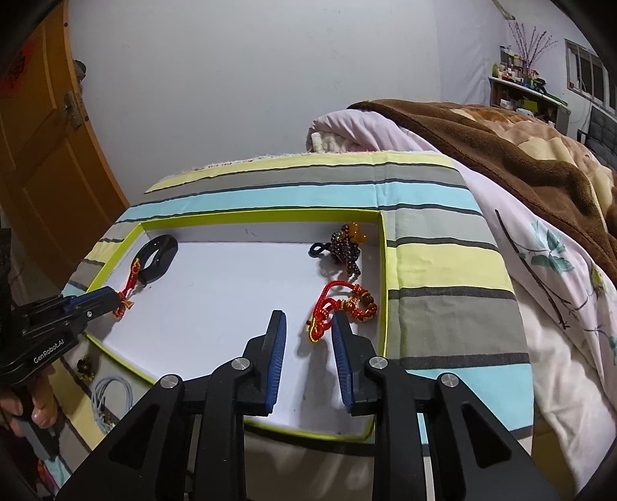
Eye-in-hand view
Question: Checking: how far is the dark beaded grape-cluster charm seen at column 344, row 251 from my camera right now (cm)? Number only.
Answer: 17.1

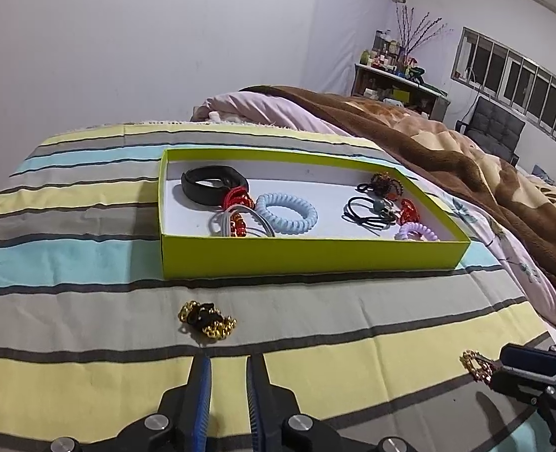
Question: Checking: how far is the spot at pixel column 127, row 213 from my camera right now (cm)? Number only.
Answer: 24.1

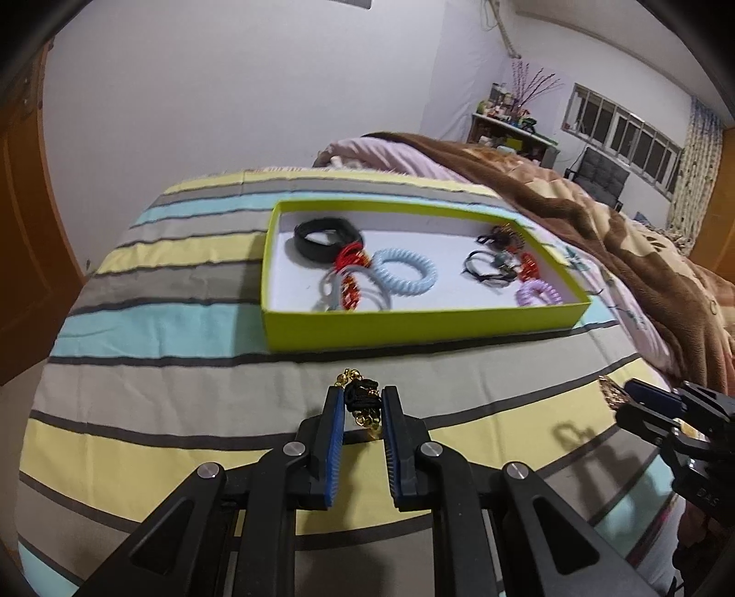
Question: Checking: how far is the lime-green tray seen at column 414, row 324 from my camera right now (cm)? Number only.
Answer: 16.6

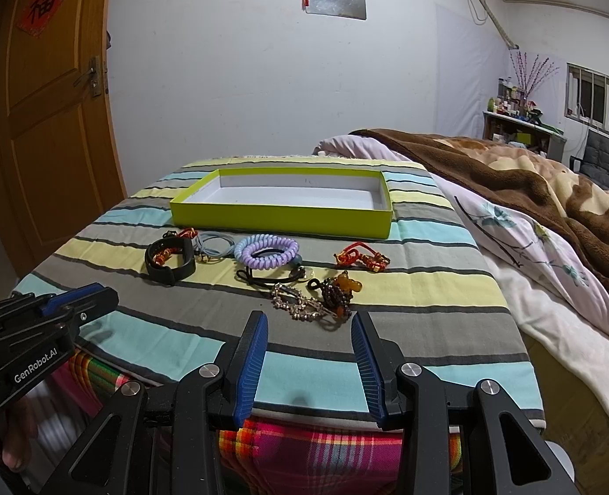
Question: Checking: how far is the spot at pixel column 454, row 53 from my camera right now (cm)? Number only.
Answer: 145.5

